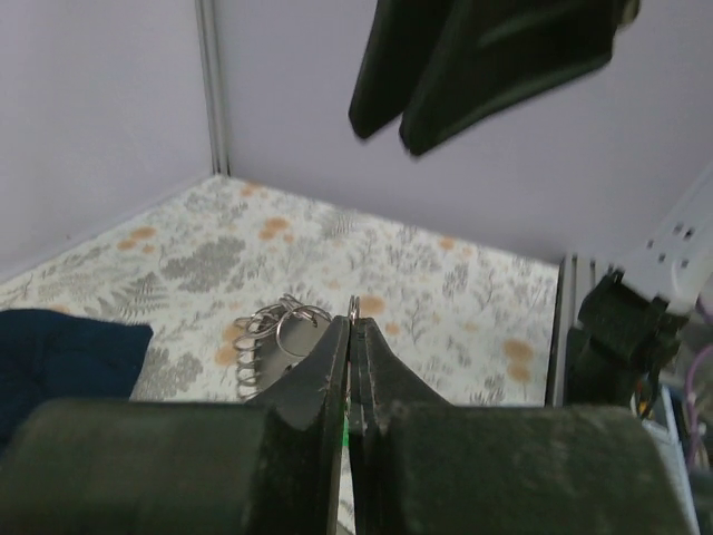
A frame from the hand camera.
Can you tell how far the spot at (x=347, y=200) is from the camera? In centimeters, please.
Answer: 88.7 cm
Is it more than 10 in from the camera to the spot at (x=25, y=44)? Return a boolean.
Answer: true
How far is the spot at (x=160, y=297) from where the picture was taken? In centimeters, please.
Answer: 58.6 cm
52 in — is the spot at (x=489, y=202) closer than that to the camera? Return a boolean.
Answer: true
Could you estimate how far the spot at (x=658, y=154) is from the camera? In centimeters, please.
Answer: 64.1 cm
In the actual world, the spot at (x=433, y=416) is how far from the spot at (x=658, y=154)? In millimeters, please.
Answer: 776 mm
